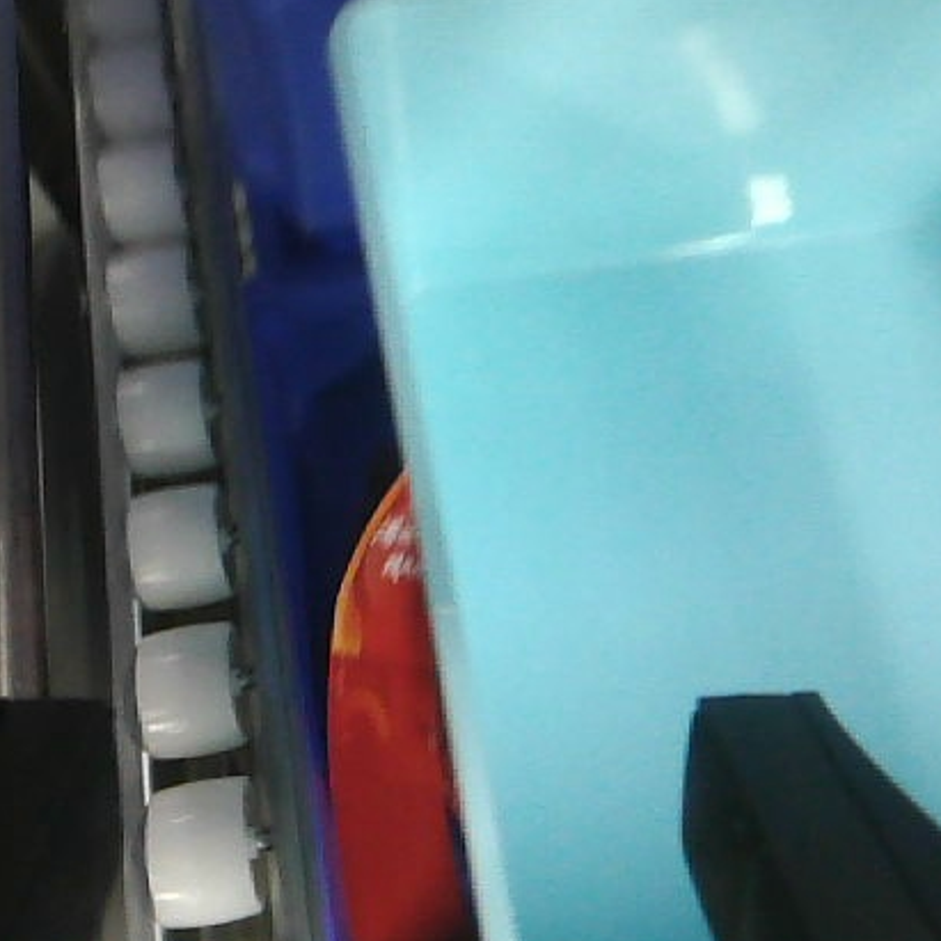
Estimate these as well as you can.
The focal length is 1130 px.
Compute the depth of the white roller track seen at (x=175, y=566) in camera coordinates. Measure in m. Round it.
About 0.29m from the camera.
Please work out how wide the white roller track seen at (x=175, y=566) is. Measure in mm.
Probably around 24mm.
